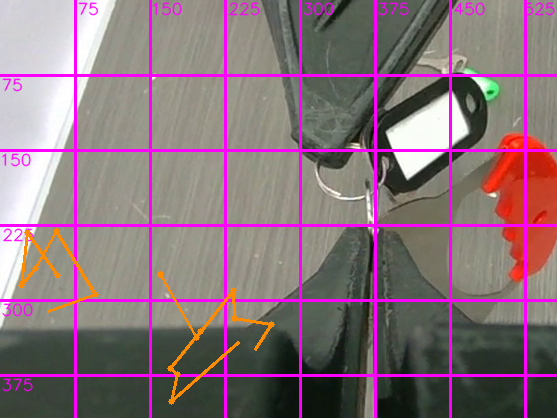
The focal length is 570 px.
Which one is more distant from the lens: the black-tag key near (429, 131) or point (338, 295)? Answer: black-tag key near (429, 131)
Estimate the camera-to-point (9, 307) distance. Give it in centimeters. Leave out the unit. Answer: 68.3
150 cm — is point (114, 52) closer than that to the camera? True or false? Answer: true
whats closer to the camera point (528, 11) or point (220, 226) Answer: point (528, 11)
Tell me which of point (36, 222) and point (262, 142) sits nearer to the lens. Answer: point (262, 142)
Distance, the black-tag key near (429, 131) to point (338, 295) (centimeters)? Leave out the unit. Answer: 7.0
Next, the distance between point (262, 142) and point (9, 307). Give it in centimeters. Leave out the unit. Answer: 33.8
